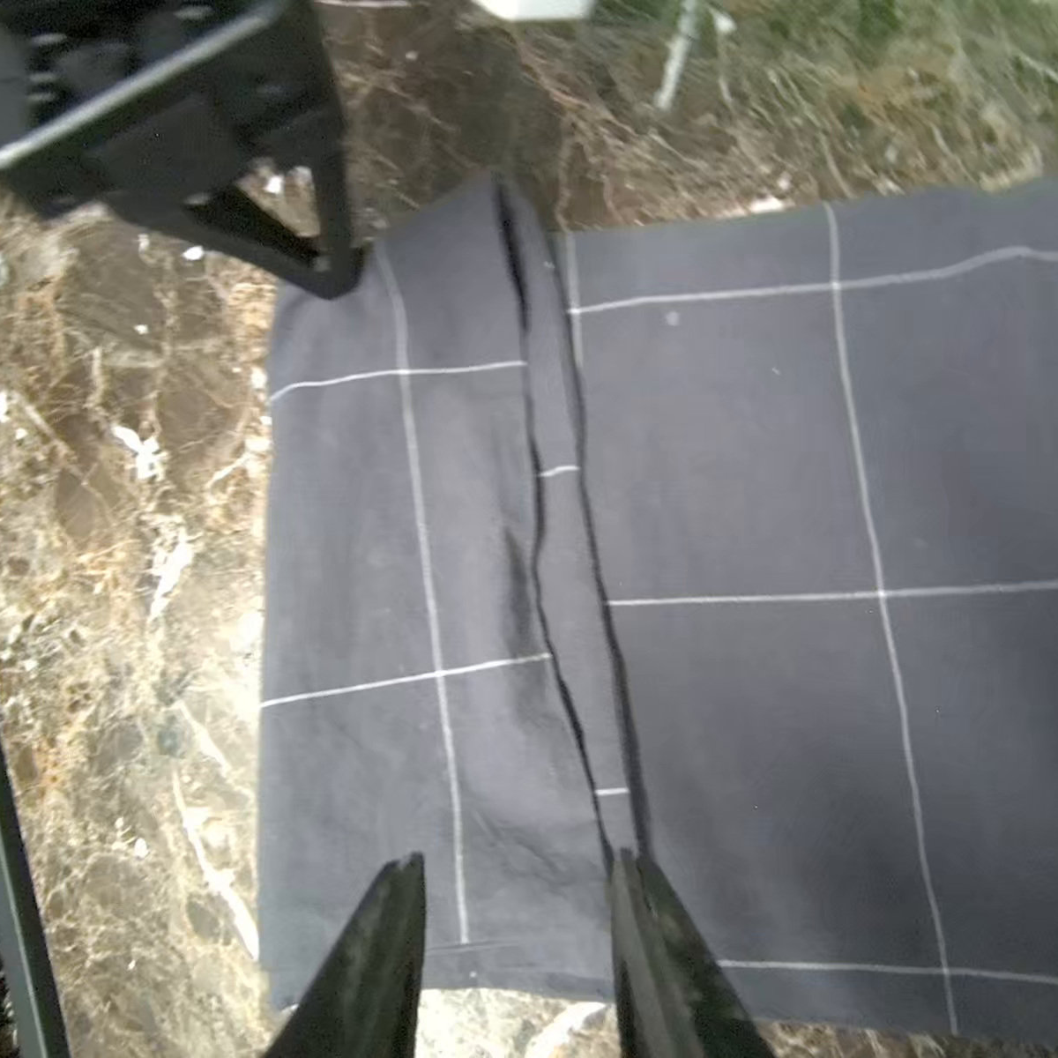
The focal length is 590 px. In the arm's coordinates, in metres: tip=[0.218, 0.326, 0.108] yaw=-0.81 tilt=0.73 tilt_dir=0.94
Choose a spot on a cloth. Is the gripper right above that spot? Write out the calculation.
Cloth: at (850, 582)
Spot straight below the gripper: (560, 795)
Error right in the image ≈ 0.090 m
Error up in the image ≈ 0.060 m
Image right, in the arm's axes = (cos(yaw), sin(yaw)) = (cos(-0.81), sin(-0.81)) = (0.689, -0.724)
Image up, in the arm's axes = (-sin(yaw), cos(yaw)) = (0.724, 0.689)
Move = error right · image right + error up · image up = 0.090 · (0.689, -0.724) + 0.060 · (0.724, 0.689) = (0.105, -0.024) m
Goal = tip + move = (0.218, 0.326) + (0.105, -0.024) = (0.323, 0.302) m
Length of the move = √(0.105² + (-0.024)²) = 0.108 m
Lined up (within 0.02 m)? 0.108 ≥ 0.02, so no
